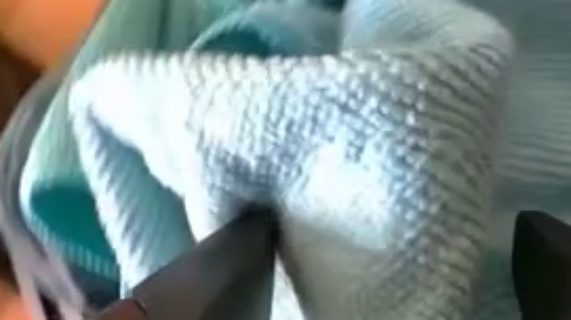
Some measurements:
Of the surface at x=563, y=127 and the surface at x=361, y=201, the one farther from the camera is the surface at x=563, y=127.
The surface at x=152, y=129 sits 0.10 m from the camera.
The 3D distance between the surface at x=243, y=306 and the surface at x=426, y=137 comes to 0.03 m.
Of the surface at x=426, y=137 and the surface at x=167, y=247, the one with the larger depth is the surface at x=167, y=247.
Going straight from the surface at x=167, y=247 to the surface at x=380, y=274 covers 0.04 m.
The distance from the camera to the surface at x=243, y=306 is 0.08 m.
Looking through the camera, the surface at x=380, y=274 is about 0.09 m away.
